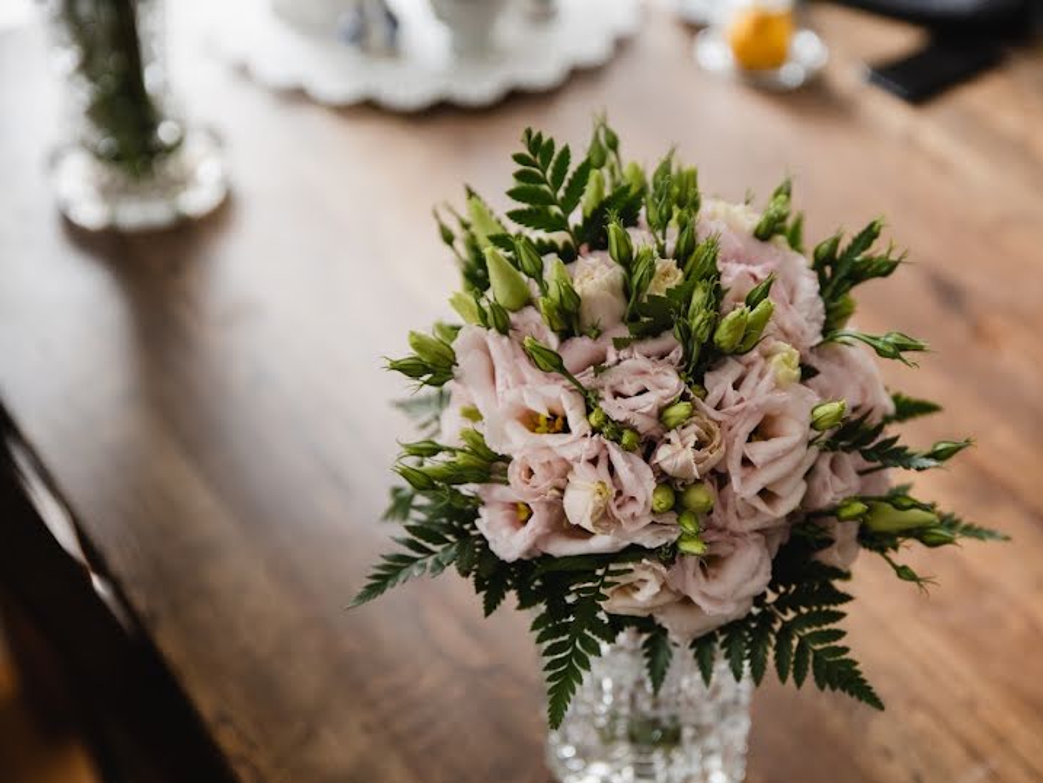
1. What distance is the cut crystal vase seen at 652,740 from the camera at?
0.888 m.
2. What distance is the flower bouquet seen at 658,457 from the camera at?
0.741 m.
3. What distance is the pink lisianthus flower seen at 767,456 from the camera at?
0.740 m.
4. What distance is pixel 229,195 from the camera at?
1.204 m.
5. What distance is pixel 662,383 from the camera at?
0.740 m.
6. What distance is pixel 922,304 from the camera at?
1.180 m.
